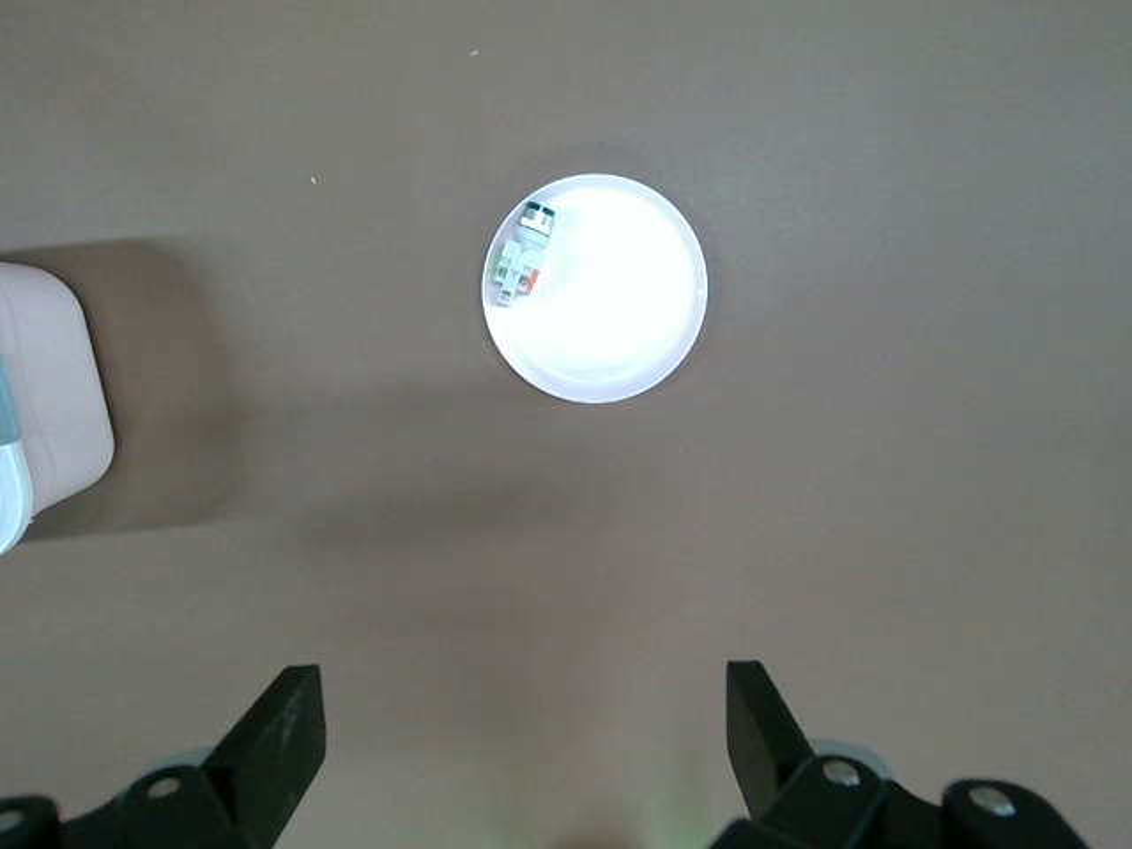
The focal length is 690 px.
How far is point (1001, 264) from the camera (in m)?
0.566
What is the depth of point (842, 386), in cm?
59.0
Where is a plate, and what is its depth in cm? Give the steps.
Position in the image: (607, 322)
Edges: (594, 174), (594, 402)
Apparent size = 402 - 174 = 228 px
Actual size ~ 18.7 cm
Depth = focal length * actual size / apparent size = 690 * 18.7 / 228 = 56.6 cm
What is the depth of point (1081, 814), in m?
0.662
